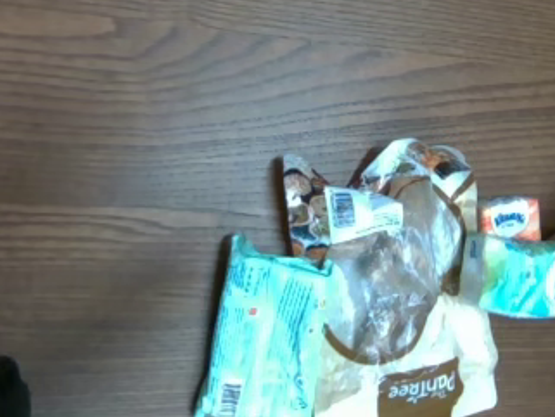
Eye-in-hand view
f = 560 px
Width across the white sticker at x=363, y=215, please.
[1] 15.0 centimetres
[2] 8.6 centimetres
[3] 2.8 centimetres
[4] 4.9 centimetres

3

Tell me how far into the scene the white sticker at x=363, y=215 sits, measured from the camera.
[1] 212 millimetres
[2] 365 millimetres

2

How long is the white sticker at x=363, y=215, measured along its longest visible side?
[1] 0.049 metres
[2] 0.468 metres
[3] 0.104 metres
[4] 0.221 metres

1

